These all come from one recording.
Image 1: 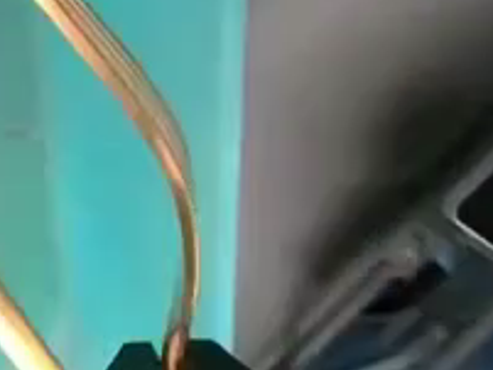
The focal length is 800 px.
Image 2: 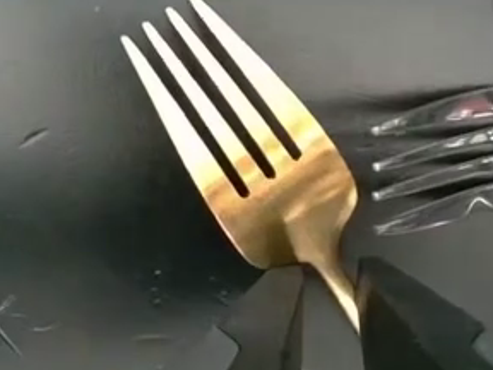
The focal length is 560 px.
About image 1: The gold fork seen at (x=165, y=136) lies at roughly 11.7 centimetres from the camera.
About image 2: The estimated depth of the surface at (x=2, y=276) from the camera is 10.4 centimetres.
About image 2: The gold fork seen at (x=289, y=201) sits 10.5 centimetres from the camera.
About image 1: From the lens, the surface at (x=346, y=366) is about 27.3 centimetres away.
